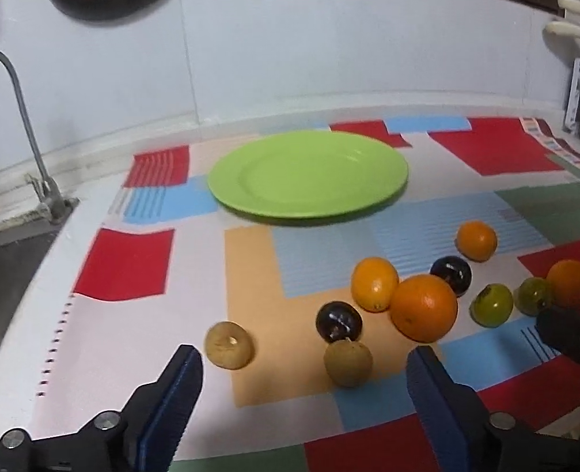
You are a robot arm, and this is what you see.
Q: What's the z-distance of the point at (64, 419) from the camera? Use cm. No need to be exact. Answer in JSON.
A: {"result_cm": 16}
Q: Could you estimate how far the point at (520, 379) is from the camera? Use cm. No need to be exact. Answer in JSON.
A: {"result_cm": 17}
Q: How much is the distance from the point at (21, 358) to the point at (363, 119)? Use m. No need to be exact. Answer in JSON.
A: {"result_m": 0.52}
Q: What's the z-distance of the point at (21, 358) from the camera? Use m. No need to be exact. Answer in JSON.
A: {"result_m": 0.21}
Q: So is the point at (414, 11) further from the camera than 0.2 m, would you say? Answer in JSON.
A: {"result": true}
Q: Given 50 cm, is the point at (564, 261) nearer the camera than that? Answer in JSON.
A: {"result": true}
